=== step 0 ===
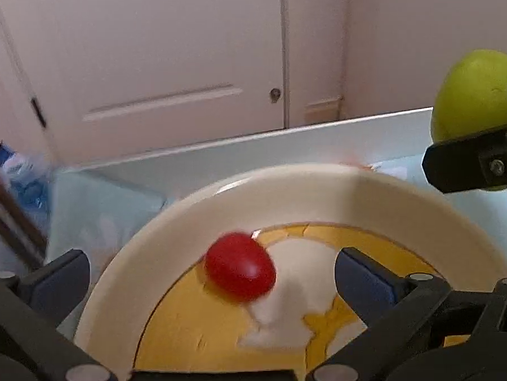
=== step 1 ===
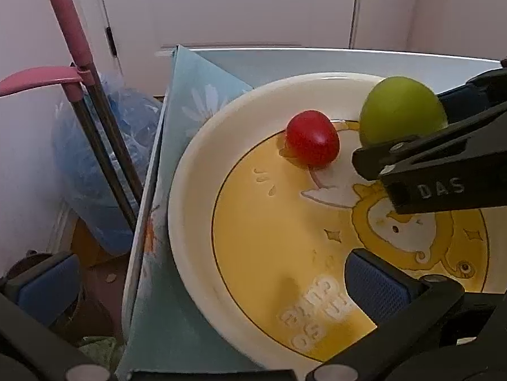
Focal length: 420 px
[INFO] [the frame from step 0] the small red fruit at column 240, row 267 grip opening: 0.030 metres
